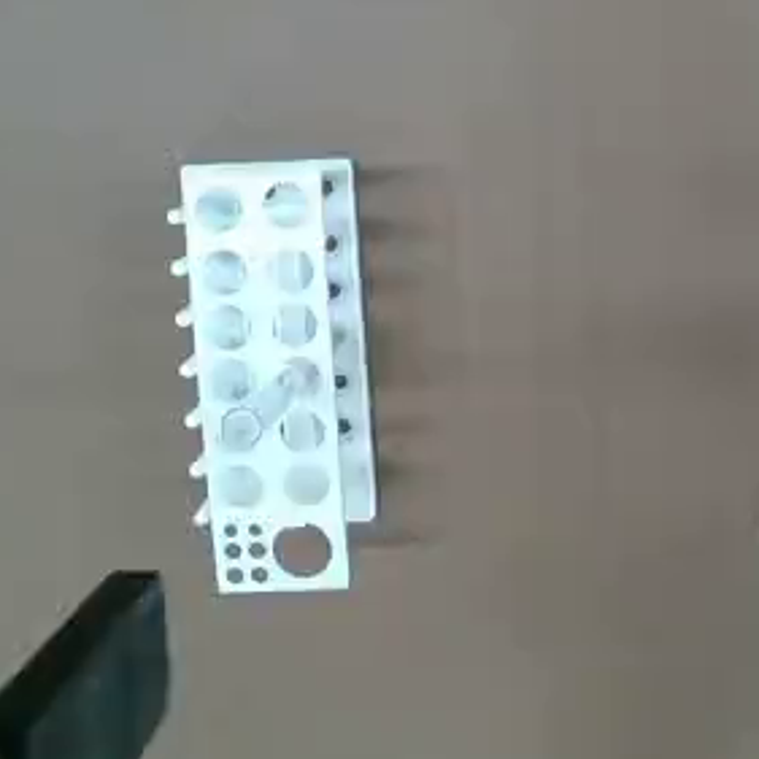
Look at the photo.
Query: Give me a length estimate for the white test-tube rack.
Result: Approximately 0.223 metres
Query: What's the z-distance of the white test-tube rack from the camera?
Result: Approximately 0.535 metres
